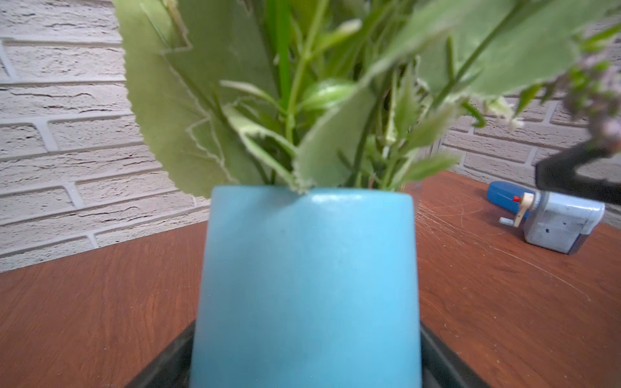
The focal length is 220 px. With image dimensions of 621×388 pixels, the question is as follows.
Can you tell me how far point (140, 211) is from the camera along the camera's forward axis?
41.9 cm

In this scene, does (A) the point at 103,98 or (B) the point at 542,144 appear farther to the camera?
(B) the point at 542,144

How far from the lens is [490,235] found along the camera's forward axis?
0.396 m

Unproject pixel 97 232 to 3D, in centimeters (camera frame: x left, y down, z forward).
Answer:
(38.1, 5.5, 39.9)

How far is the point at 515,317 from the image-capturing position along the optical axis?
0.863ft

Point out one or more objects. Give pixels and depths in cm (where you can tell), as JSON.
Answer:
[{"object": "table", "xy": [100, 319], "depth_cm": 26.7}, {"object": "pencil sharpener", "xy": [561, 221], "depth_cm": 33.0}, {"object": "blue vase", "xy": [306, 285]}]

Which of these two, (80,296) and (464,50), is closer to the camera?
(464,50)

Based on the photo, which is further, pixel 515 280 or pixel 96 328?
pixel 515 280

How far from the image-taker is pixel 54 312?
0.276 meters

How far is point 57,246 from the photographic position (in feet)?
1.239

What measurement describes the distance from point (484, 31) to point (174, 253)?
16.84 inches

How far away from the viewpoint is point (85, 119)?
340 mm

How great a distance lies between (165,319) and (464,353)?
342 mm

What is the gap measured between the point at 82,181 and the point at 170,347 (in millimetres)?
444

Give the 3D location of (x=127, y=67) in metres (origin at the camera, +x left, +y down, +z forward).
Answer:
(0.056, -0.039, 0.069)

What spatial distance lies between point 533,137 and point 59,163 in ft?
3.062

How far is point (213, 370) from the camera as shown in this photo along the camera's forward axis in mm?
63

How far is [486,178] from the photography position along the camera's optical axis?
0.606 m
